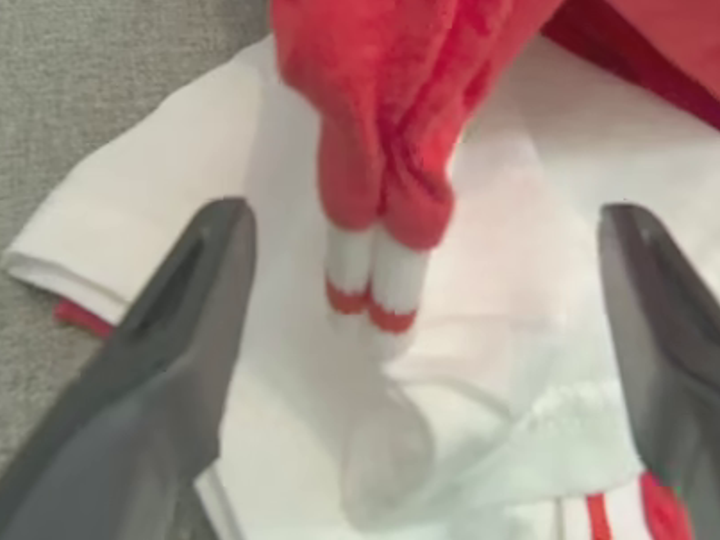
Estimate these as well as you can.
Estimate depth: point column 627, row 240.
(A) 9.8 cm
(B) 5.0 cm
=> A
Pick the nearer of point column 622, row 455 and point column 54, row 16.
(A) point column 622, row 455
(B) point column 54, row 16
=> A
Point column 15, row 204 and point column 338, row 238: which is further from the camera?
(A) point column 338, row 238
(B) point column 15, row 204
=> B
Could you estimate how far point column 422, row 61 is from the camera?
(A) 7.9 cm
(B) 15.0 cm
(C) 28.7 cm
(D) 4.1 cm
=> A
